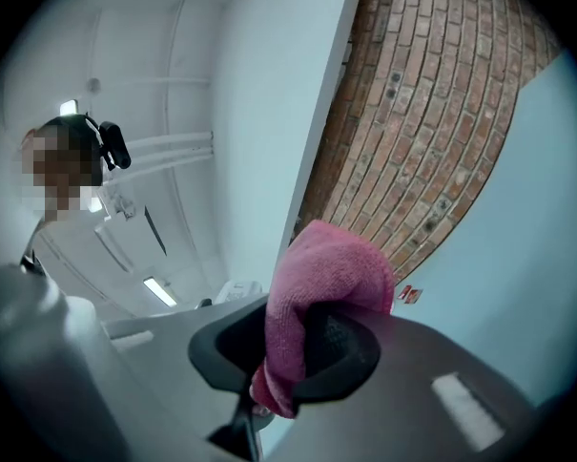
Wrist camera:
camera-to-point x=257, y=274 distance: 152.0 centimetres.
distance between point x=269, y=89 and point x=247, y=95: 24.9 centimetres.
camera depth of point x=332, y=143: 58.3 centimetres.
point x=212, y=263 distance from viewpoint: 315.5 centimetres.
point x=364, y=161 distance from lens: 51.2 centimetres.
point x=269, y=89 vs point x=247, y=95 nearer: Point x=269, y=89.
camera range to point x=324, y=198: 72.9 centimetres.
